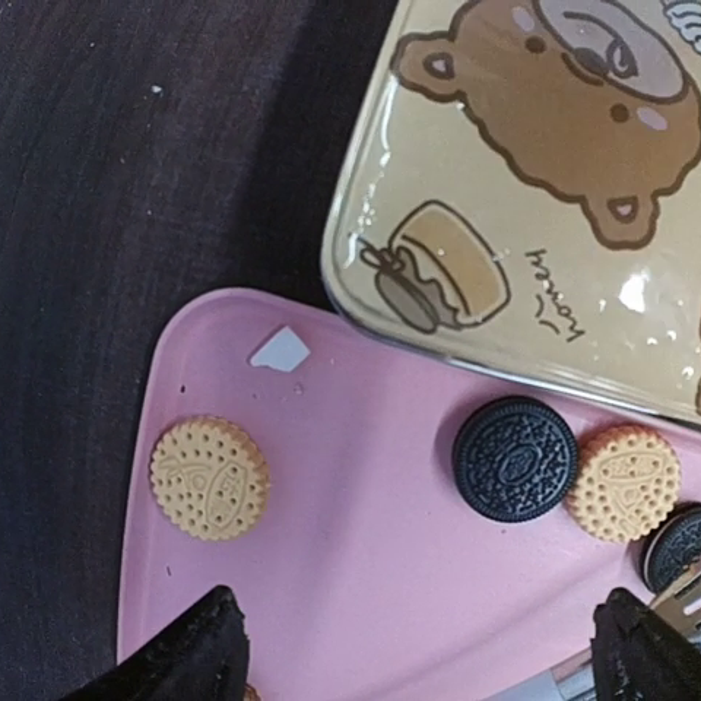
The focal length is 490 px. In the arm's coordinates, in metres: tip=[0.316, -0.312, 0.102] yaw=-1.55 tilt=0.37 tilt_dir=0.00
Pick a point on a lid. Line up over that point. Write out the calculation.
Lid: pixel (600, 197)
Where the gripper would land: (417, 493)
Error right in the picture ≈ 0.046 m
Error up in the picture ≈ 0.095 m
Picture right, in the arm's axes = (cos(yaw), sin(yaw)) = (cos(-1.55), sin(-1.55)) = (0.021, -1.000)
Picture up, in the arm's axes = (-sin(yaw), cos(yaw)) = (1.000, 0.021)
Move = error right * picture right + error up * picture up = 0.046 * (0.021, -1.000) + 0.095 * (1.000, 0.021) = (0.096, -0.044) m
New position = tip + move = (0.316, -0.312) + (0.096, -0.044) = (0.412, -0.356) m
Length of the move = sqrt(0.096^2 + (-0.044)^2) = 0.106 m
Lined up to begin with (within 0.02 m)? 0.106 >= 0.02, so no
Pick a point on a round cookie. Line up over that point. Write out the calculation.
Round cookie: pixel (208, 466)
Where the gripper would land: (417, 493)
Error right in the picture ≈ -0.078 m
Error up in the picture ≈ 0.012 m
Picture right, in the arm's axes = (cos(yaw), sin(yaw)) = (cos(-1.55), sin(-1.55)) = (0.021, -1.000)
Picture up, in the arm's axes = (-sin(yaw), cos(yaw)) = (1.000, 0.021)
Move = error right * picture right + error up * picture up = -0.078 * (0.021, -1.000) + 0.012 * (1.000, 0.021) = (0.010, 0.078) m
New position = tip + move = (0.316, -0.312) + (0.010, 0.078) = (0.326, -0.234) m
Length of the move = sqrt(0.010^2 + 0.078^2) = 0.079 m
Lined up to begin with (within 0.02 m)? 0.079 >= 0.02, so no
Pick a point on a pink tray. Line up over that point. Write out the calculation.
Pink tray: pixel (377, 590)
Where the gripper would land: (417, 493)
Error right in the picture ≈ -0.016 m
Error up in the picture ≈ -0.043 m
Picture right, in the arm's axes = (cos(yaw), sin(yaw)) = (cos(-1.55), sin(-1.55)) = (0.021, -1.000)
Picture up, in the arm's axes = (-sin(yaw), cos(yaw)) = (1.000, 0.021)
Move = error right * picture right + error up * picture up = -0.016 * (0.021, -1.000) + (-0.043) * (1.000, 0.021) = (-0.043, 0.015) m
New position = tip + move = (0.316, -0.312) + (-0.043, 0.015) = (0.273, -0.297) m
Length of the move = sqrt((-0.043)^2 + 0.015^2) = 0.046 m
Lined up to begin with (within 0.02 m)? 0.046 >= 0.02, so no
